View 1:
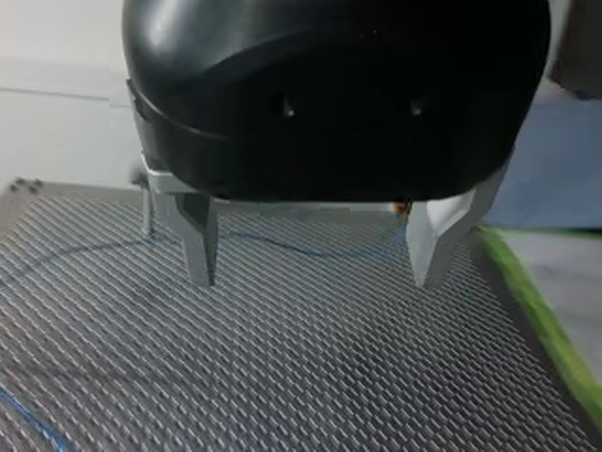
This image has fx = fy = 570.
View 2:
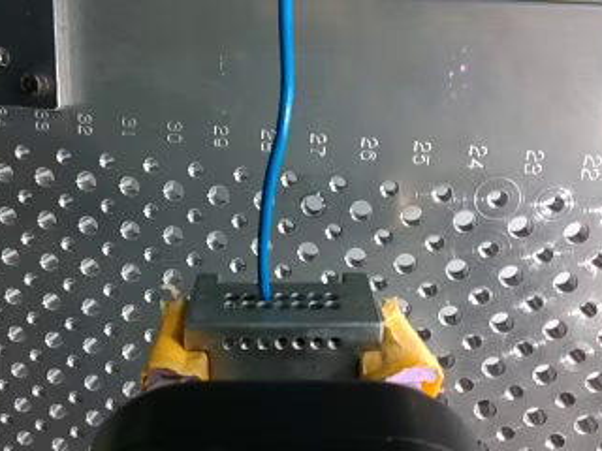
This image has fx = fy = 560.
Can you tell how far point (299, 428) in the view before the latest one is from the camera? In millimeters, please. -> 562 mm
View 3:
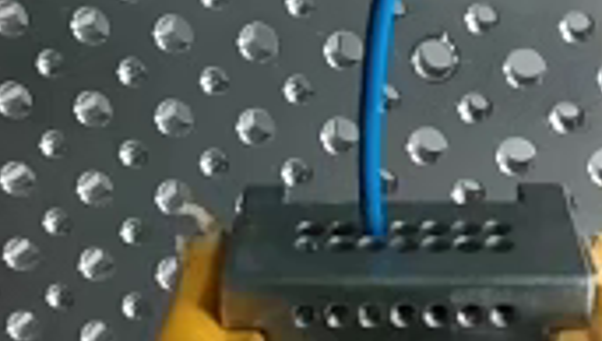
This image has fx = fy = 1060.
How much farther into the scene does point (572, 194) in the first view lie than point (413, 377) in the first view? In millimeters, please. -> 537 mm
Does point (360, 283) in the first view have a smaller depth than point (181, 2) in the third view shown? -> no
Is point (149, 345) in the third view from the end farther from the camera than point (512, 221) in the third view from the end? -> no
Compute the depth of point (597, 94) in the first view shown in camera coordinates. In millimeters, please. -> 1508 mm
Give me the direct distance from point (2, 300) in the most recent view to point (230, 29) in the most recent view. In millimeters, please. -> 97 mm
